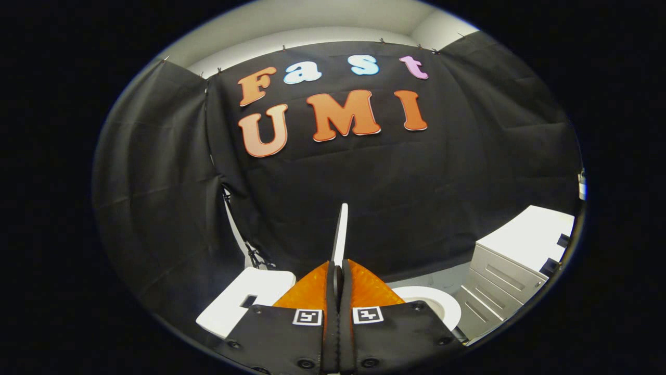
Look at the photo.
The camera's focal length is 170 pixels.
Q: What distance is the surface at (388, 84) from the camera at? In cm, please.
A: 82
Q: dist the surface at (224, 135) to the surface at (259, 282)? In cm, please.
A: 103
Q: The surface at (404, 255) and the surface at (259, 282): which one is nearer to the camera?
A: surface at (259, 282)
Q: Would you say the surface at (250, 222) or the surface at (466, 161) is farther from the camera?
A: surface at (250, 222)
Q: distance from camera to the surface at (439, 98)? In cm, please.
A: 83
